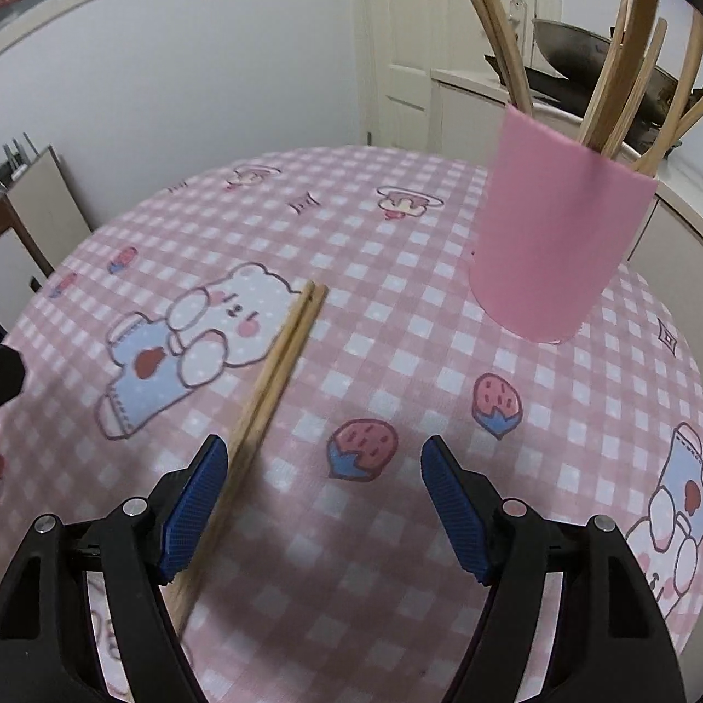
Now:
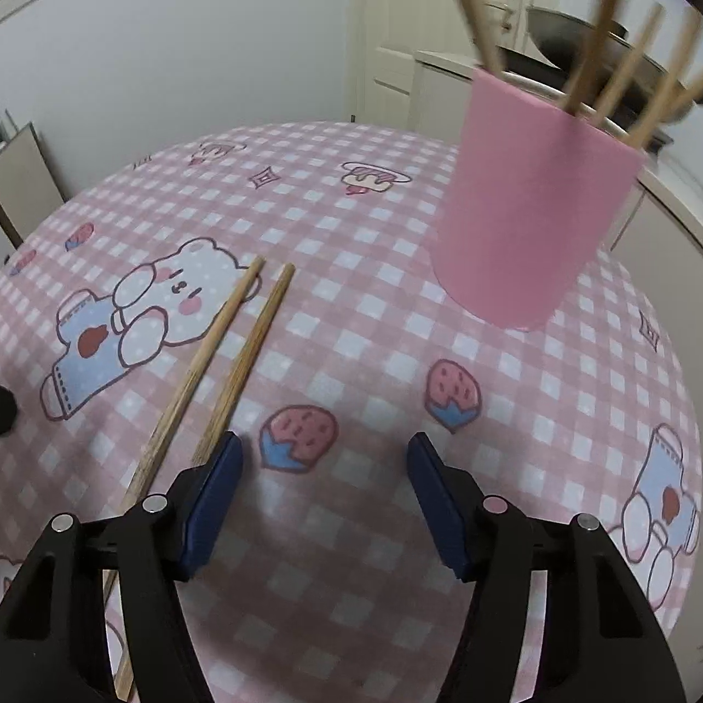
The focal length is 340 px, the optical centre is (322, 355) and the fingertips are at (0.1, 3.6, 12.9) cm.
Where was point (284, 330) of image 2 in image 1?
[342, 351]
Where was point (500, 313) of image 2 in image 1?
[534, 329]
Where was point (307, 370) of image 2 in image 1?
[367, 387]
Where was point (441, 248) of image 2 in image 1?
[477, 270]
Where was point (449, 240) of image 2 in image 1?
[484, 263]
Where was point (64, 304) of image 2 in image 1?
[115, 326]
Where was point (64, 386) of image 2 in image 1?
[123, 406]
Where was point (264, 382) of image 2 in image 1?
[327, 399]
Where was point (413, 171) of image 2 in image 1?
[443, 194]
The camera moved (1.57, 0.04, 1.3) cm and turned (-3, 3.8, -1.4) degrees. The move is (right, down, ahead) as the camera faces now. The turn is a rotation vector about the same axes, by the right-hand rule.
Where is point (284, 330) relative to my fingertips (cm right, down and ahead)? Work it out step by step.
Same point in image 1: (342, 351)
Lens distortion: small
Without the rotation = (342, 351) rotated by (3, -3.8, 1.4) degrees = (320, 333)
Parallax in x = 320 - 284 = 36 px
Pixels from centre = 320 - 322 = -2 px
Depth = (focal length * move right - pixels from centre * move ahead) / parallax = (340 * 1.57 - (-2) * 1.3) / 36 = (533.8 - (-2.6)) / 36 = 536.4 / 36 = 14.9 cm
Right of the camera = (x - centre x) * depth / focal length = (284 - 322) * 14.9 / 340 = -1.7 cm
Down from the camera = (y - centre y) * depth / focal length = (330 - 355) * 14.9 / 340 = -1.1 cm
From the fingertips = (right, down, depth) - fingertips = (-1.7, -1.1, 14.9) - (0.1, 3.6, 12.9) = (-1.8, -4.7, 2.0) cm
Would closing now pinch that exact spot? no
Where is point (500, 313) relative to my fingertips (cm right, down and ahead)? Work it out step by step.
Same point in image 1: (534, 329)
Lens distortion: too large to triangulate
Estimated depth: about 14.7 cm
Right of the camera: about 8.6 cm
Down from the camera: about -2.0 cm
From the fingertips = (right, down, depth) - fingertips = (8.6, -2.0, 14.7) - (0.1, 3.6, 12.9) = (8.5, -5.6, 1.8) cm
Would closing now pinch that exact spot? no
